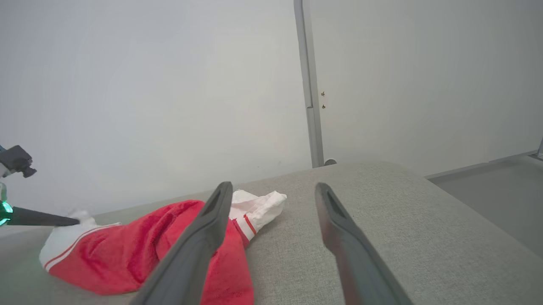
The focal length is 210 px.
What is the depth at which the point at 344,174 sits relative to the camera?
397 millimetres

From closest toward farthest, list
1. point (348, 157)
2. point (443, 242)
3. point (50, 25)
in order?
1. point (443, 242)
2. point (50, 25)
3. point (348, 157)

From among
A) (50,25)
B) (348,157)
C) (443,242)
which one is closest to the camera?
(443,242)

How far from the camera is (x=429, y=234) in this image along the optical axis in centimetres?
24.7

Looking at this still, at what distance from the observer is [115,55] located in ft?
1.460

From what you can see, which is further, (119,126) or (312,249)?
(119,126)

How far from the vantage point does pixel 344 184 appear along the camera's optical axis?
0.366 metres

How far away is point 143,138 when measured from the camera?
0.516m

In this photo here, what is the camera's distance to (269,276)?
0.763ft

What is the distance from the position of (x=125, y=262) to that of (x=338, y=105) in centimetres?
58.1

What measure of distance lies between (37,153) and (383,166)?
2.660 feet

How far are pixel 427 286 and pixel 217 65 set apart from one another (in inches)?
20.29

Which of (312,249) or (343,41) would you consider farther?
(343,41)

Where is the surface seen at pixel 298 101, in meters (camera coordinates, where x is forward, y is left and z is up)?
(0.534, -0.070, 0.128)

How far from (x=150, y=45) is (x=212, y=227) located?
0.513 metres

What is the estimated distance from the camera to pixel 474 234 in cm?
23.7

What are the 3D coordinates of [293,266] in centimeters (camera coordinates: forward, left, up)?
(23.8, -2.6, -13.2)

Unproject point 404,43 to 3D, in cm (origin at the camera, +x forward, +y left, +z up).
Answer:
(56.9, -37.1, 30.1)

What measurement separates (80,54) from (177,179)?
13.94 inches

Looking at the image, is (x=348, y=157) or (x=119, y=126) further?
(x=348, y=157)

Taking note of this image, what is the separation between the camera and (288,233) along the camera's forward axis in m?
0.283

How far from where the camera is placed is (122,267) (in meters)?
0.228

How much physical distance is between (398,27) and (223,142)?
22.15 inches
